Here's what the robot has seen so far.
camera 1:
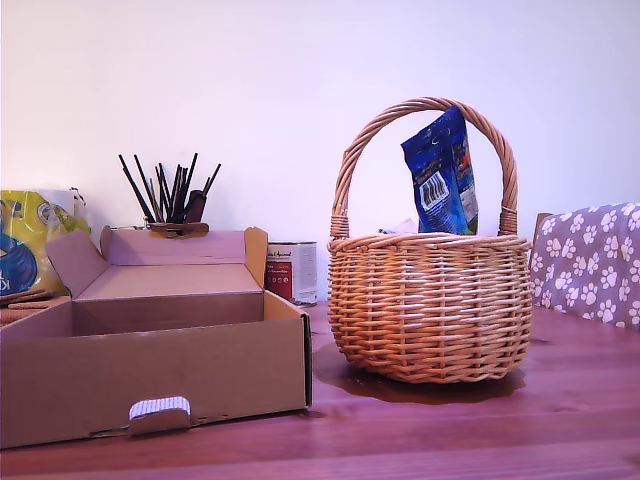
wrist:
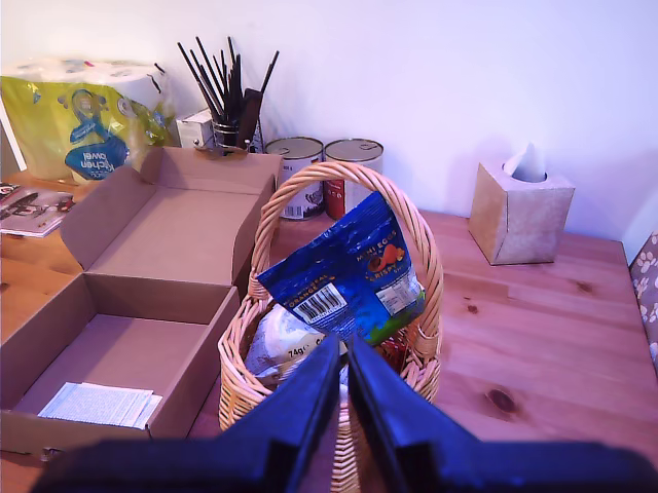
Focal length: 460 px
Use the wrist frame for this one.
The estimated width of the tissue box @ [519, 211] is 0.137 m.
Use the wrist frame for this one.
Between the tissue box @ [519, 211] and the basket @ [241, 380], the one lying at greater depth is the tissue box.
